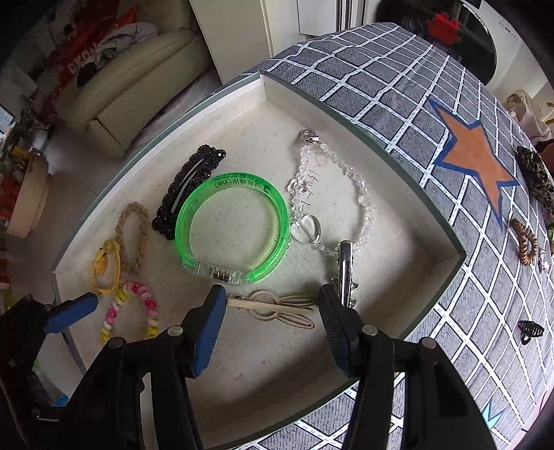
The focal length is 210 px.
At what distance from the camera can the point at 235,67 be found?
0.630m

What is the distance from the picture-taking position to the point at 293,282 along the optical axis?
0.427ft

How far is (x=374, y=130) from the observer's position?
0.152 meters

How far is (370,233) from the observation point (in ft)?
0.427

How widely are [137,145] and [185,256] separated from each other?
1.127 metres

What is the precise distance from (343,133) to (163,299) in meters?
0.175

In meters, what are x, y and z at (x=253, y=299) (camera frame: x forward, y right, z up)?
(0.130, -0.011, -0.040)

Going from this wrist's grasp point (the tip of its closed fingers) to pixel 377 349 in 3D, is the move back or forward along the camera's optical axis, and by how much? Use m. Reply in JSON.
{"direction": "back", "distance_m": 0.068}

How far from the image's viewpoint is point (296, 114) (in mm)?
153

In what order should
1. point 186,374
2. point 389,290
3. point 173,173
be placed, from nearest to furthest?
point 186,374 < point 389,290 < point 173,173

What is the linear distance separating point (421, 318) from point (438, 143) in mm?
165

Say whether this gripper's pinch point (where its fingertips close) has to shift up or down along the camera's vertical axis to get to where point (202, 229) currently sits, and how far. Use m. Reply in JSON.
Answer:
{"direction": "up", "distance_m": 0.041}

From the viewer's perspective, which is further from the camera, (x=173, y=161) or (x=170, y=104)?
(x=170, y=104)

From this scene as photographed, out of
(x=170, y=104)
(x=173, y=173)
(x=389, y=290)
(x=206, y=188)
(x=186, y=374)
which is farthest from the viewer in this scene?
(x=170, y=104)

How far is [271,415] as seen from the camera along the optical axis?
3.85 inches

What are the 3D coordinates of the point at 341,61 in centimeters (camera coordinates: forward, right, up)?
(17.5, 8.2, 20.3)

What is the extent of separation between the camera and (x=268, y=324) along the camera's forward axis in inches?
4.96

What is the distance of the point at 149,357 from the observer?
0.206ft

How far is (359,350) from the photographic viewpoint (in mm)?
66

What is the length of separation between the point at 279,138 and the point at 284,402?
7.56 inches

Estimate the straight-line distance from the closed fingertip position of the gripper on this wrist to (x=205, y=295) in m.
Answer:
0.046

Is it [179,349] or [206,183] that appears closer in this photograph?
[179,349]

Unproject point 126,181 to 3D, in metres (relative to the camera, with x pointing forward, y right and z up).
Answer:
(0.147, -0.123, 0.047)

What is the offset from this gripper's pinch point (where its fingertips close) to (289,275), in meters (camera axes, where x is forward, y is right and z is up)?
(0.002, 0.010, 0.012)

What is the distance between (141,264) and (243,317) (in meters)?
0.093

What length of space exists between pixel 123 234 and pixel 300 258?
15.3 cm

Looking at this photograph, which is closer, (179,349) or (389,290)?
(179,349)
